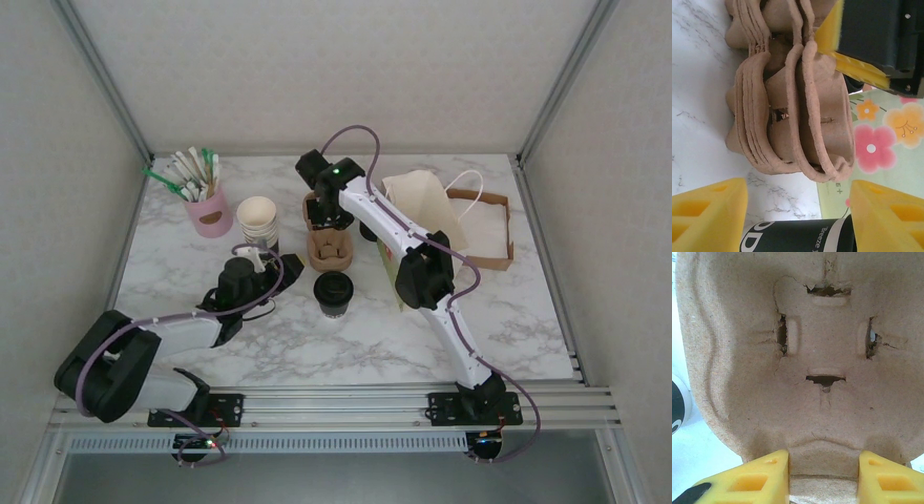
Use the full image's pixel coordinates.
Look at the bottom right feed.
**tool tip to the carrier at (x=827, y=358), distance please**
About 6.2 centimeters.

